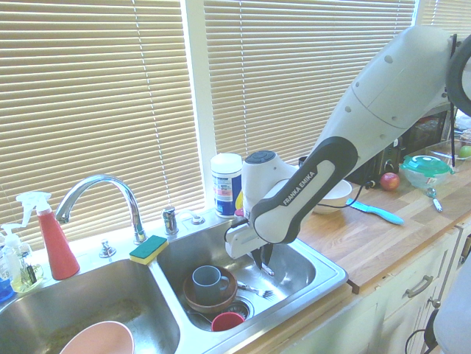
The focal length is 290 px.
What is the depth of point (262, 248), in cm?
76.7
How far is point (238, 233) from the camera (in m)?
0.691
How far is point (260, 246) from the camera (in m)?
0.759
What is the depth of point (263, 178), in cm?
62.1
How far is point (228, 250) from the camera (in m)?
0.719
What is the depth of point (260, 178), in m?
0.621
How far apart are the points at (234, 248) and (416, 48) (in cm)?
52.5
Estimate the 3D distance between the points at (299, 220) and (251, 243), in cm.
23.6
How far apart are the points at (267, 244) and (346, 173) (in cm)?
37.3
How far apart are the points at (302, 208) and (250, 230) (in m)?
0.231
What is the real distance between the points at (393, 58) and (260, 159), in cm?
30.7
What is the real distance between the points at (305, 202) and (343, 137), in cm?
12.4
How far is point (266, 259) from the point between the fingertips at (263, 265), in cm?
3.5
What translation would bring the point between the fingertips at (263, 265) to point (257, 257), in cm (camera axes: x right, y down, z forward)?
-1.8, -3.5, -4.4
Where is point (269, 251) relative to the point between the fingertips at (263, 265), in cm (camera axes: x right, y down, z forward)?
1.5, -5.0, -3.3
